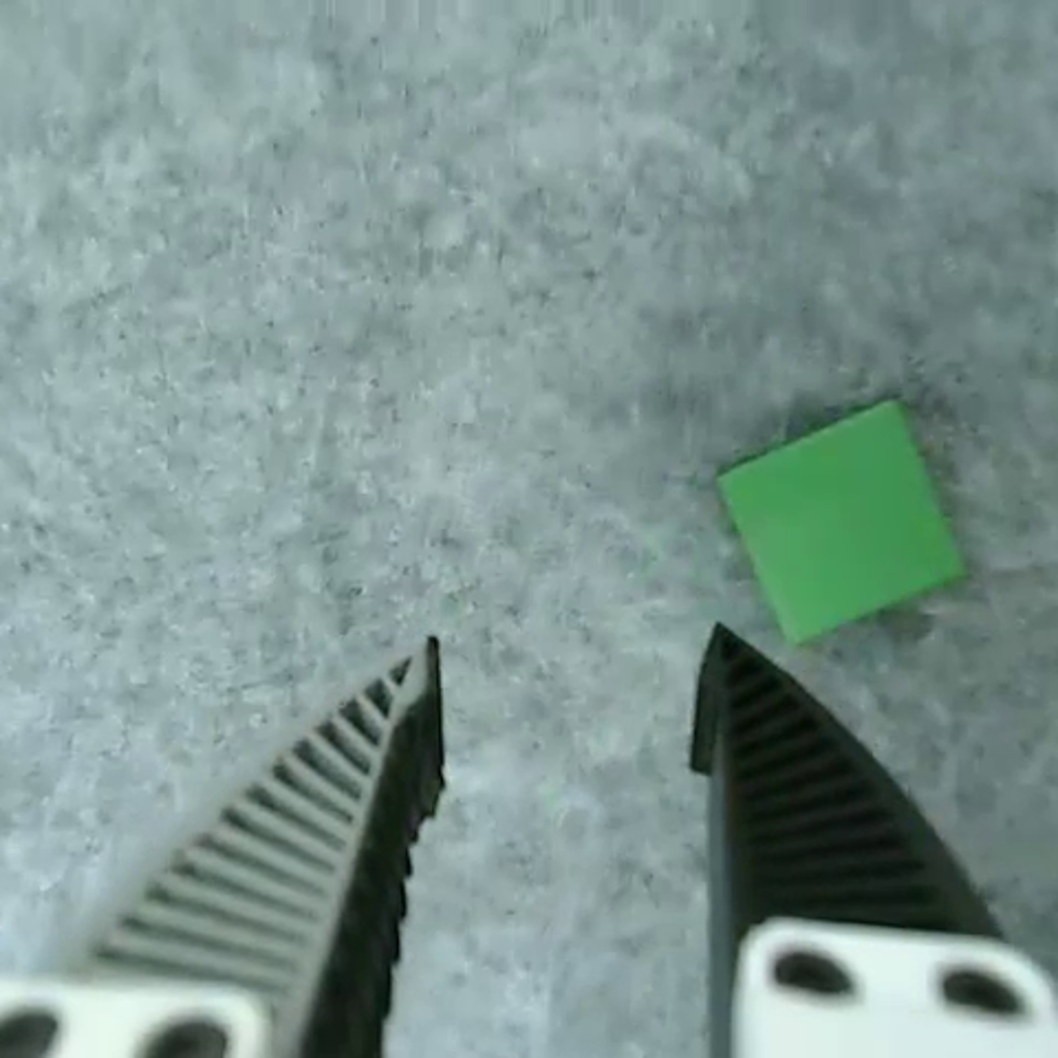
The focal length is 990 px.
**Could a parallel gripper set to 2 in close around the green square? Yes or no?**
yes

